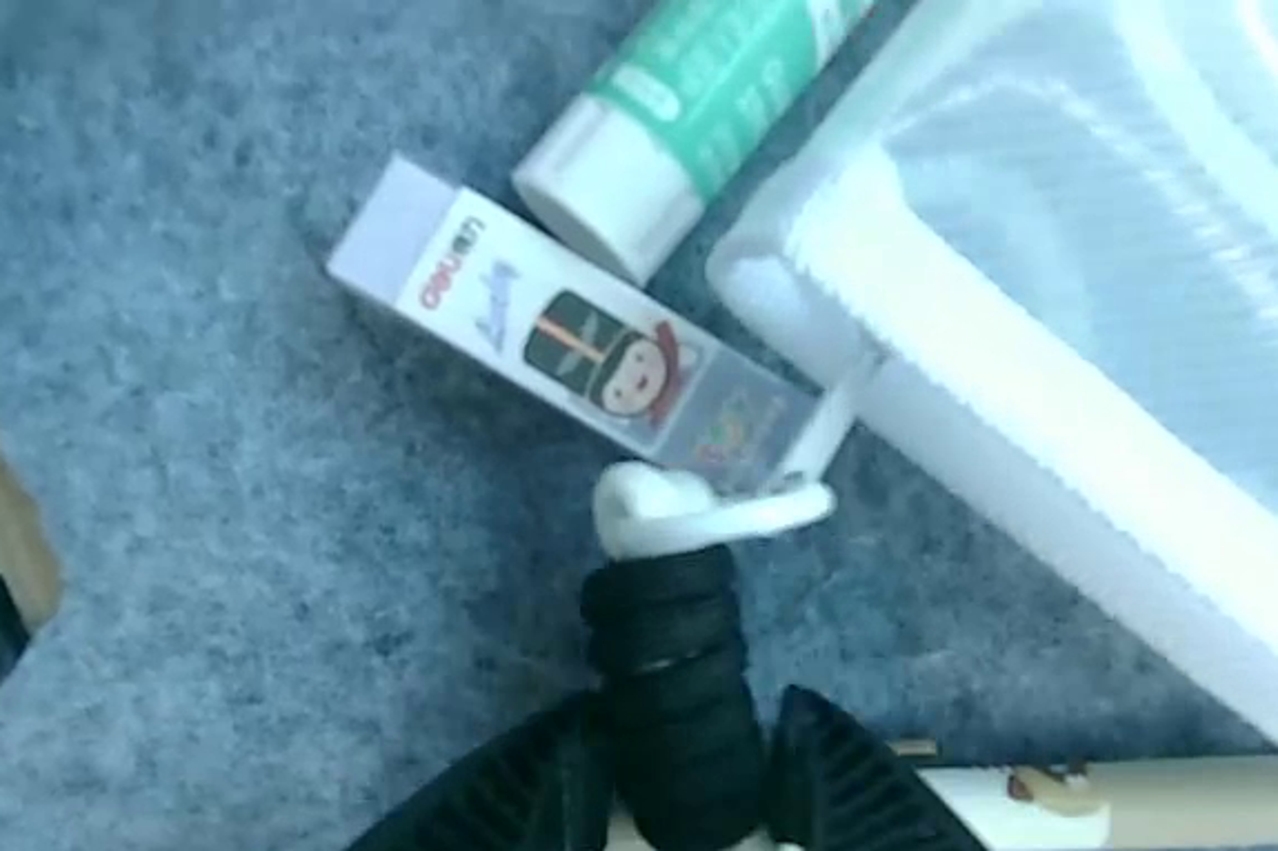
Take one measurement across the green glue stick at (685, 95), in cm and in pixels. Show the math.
Actual span ≈ 2.0 cm
Edges: (623, 44), (752, 150)
Span in pixels = √((752 − 623)² + (150 − 44)²) = 167 px
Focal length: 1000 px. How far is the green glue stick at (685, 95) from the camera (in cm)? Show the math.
Distance from the camera = focal length × actual span ÷ span in pixels = 1000 × 2.0 ÷ 167 = 12.0 cm
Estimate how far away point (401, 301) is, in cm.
11.4
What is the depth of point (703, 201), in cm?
12.6
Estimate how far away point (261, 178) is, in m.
0.13
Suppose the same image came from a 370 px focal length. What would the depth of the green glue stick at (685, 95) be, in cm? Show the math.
Distance from the camera = focal length × actual span ÷ span in pixels = 370 × 2.0 ÷ 167 = 4.4 cm
